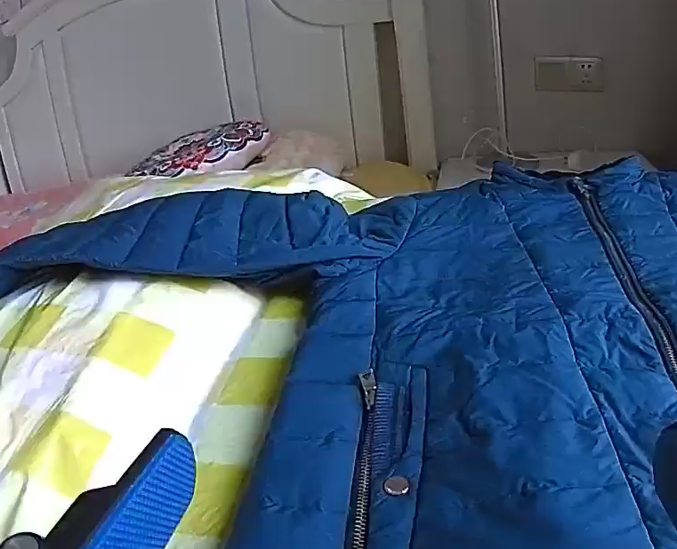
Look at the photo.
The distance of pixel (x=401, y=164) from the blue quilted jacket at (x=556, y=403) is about 109.8 cm.
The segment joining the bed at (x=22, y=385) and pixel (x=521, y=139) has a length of 119.7 cm.
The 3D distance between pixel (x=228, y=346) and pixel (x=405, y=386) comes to 16.3 cm.
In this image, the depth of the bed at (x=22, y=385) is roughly 34.3 cm.
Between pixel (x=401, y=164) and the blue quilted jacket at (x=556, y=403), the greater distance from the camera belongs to pixel (x=401, y=164).
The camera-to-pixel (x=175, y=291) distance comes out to 44.9 cm.
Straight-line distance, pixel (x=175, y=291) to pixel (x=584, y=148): 110.4 cm.
